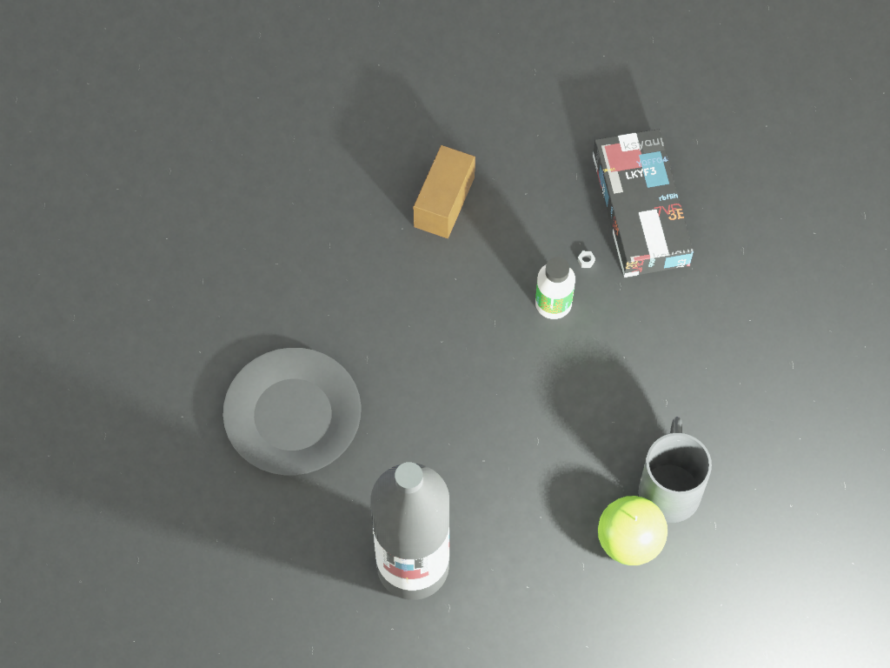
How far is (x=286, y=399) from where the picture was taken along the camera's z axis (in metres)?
2.46

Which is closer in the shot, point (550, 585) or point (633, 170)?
point (550, 585)

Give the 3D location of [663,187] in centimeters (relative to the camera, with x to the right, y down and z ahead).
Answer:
(28.5, -19.1, 253.8)

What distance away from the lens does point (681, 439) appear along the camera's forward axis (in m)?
2.34

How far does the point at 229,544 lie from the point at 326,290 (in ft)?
1.19

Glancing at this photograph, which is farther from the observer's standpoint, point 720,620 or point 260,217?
point 260,217

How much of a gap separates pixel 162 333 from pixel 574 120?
62.6 cm

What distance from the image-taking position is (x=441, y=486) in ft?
7.05

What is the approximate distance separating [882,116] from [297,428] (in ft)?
2.96

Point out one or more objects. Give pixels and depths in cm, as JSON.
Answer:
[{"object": "bottle", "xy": [411, 530], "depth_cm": 213.3}, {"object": "plate", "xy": [292, 411], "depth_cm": 244.9}]

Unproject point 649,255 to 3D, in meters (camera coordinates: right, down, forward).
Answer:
(0.263, -0.101, 2.497)

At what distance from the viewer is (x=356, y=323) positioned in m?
2.50

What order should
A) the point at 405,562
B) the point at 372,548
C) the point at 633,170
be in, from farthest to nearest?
the point at 633,170 > the point at 372,548 > the point at 405,562

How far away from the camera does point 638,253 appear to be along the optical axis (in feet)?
8.20

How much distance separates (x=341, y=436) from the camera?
2426 millimetres

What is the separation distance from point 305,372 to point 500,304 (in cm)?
26.8

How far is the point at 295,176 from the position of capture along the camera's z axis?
2.60 m

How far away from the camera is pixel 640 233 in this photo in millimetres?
2510
